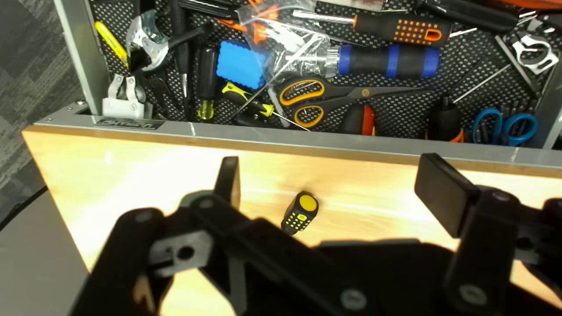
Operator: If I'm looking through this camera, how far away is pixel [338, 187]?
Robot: 41.4 cm
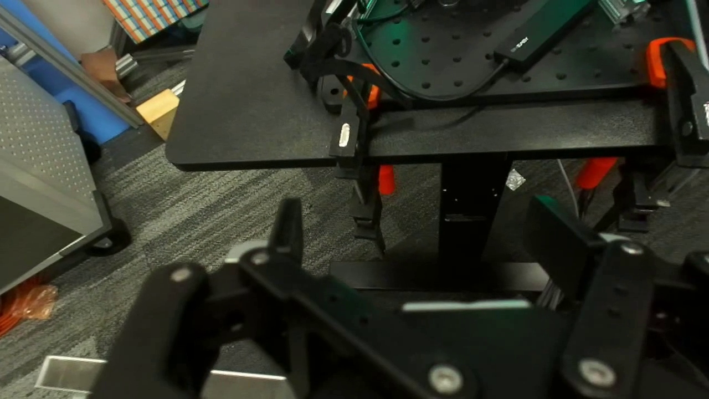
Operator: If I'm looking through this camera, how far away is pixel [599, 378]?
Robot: 6.8 cm
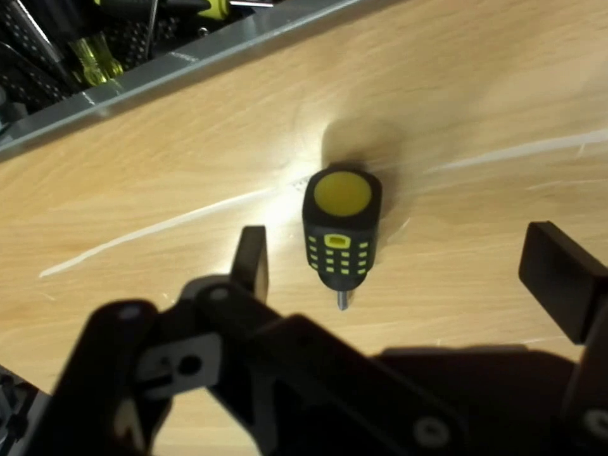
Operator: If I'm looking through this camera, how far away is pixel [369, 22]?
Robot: 18.9 cm
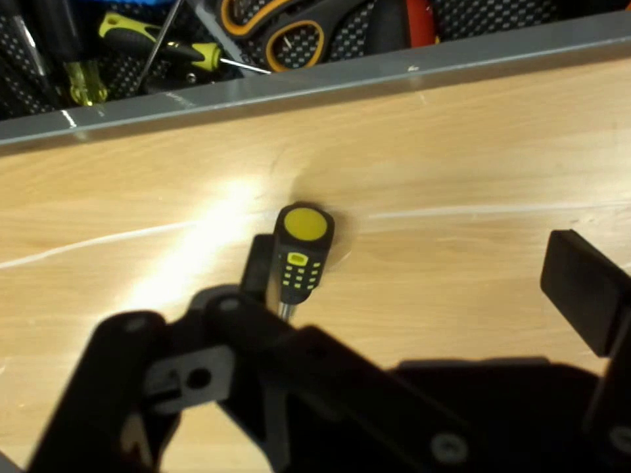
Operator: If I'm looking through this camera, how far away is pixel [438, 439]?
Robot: 6.8 cm
